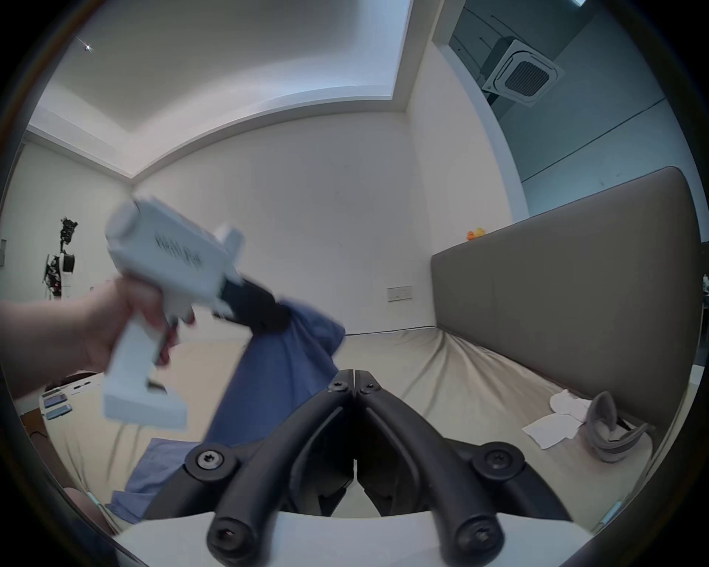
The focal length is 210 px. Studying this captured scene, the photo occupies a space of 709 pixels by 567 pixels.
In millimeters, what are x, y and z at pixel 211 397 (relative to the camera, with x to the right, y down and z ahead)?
(-506, 403, 556)

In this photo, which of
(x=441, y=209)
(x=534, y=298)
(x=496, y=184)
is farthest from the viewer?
(x=441, y=209)

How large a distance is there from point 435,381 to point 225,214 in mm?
1789

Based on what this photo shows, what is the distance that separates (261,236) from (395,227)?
0.986 meters

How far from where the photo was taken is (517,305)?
567mm

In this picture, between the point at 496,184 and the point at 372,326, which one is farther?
the point at 372,326

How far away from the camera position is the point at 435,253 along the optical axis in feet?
4.648

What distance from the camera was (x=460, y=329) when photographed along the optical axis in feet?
3.355

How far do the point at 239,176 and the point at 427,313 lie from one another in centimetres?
186.2

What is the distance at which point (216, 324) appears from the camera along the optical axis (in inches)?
56.28

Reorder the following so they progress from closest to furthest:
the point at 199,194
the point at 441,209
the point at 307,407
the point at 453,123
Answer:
the point at 307,407 → the point at 453,123 → the point at 441,209 → the point at 199,194

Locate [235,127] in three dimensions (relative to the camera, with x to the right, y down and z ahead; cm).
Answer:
(-107.9, -141.1, 133.9)

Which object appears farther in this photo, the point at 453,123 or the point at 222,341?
the point at 222,341

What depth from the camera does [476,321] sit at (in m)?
0.853

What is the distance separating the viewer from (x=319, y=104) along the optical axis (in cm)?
130.6

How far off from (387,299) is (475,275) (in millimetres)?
701

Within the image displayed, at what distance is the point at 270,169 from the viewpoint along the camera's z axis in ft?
4.731

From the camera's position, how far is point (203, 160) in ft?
4.695

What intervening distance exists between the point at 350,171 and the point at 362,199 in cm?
26.2

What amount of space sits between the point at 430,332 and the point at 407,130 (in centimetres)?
163.5

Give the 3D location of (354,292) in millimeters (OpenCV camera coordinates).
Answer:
(0, 60, 1450)

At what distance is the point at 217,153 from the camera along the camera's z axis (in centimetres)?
143.4

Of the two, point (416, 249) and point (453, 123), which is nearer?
point (453, 123)
